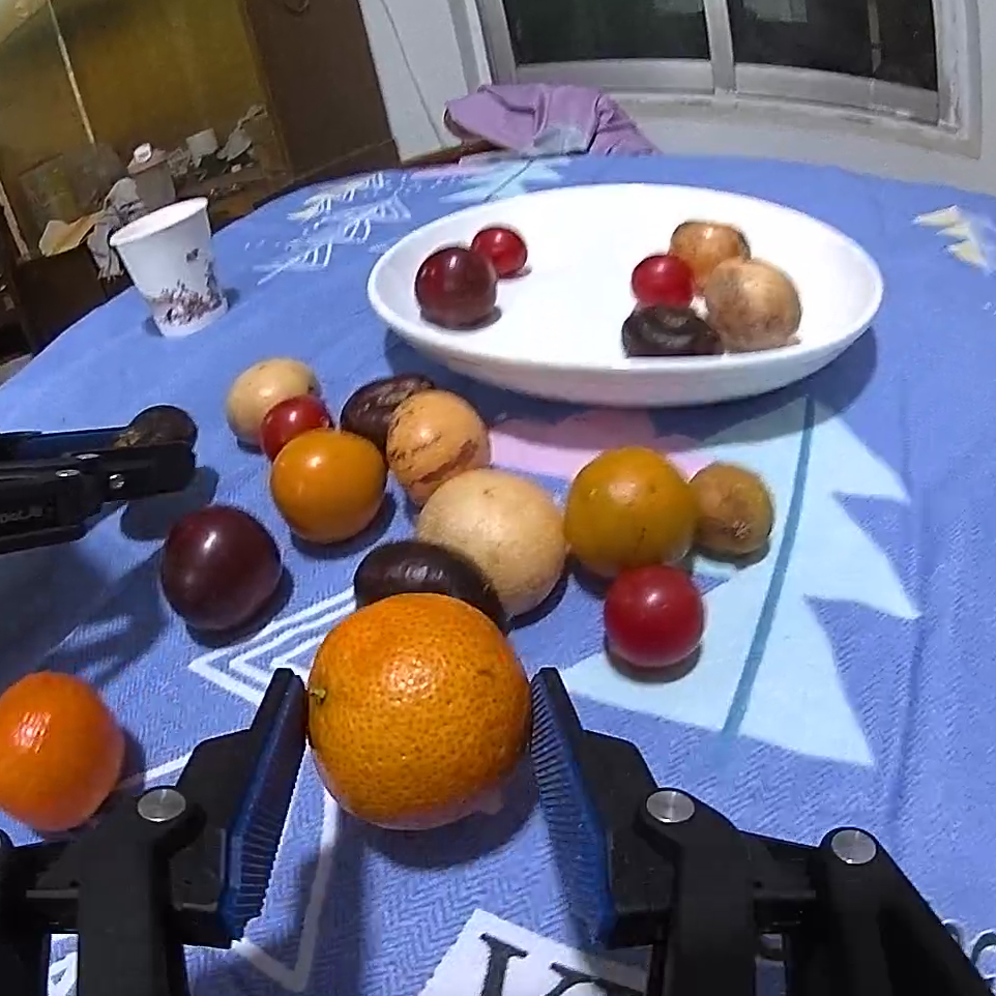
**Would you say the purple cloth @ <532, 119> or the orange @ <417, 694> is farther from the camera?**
purple cloth

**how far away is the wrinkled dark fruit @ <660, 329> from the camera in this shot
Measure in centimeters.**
22.1

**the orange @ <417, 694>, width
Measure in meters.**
0.041

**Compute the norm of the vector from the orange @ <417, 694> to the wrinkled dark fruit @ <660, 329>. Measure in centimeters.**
17.7

